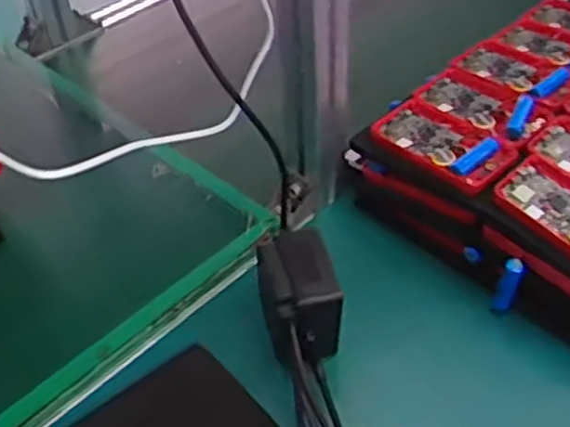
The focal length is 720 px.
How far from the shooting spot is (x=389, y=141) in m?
0.641

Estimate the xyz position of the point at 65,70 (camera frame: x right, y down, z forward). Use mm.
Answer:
(-273, -179, 912)

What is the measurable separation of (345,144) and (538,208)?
0.601ft

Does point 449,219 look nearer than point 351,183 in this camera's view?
Yes

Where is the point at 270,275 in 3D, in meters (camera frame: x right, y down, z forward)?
(-0.011, 0.048, 0.560)

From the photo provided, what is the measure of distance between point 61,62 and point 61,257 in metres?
0.254

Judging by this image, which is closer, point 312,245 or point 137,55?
point 312,245

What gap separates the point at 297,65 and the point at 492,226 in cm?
21.0

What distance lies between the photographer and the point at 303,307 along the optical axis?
52.8 cm

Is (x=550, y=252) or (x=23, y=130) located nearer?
(x=550, y=252)

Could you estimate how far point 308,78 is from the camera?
60.6cm

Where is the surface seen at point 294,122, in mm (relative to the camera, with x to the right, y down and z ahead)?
(8, -82, 653)

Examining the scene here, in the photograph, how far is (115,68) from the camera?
0.925 m

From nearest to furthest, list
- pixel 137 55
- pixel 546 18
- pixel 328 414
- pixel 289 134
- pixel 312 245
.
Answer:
pixel 328 414 → pixel 312 245 → pixel 289 134 → pixel 546 18 → pixel 137 55

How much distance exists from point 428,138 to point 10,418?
0.409m

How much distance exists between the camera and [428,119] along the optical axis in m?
0.663

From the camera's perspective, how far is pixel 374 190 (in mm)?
674

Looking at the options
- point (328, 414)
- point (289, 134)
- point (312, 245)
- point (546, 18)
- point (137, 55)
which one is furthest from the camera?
point (137, 55)

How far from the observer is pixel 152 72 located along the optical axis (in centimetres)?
89.5

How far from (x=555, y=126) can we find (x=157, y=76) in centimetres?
48.2

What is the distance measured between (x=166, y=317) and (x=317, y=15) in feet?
0.898

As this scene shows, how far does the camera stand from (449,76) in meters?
0.724

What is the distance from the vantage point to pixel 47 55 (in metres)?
0.919
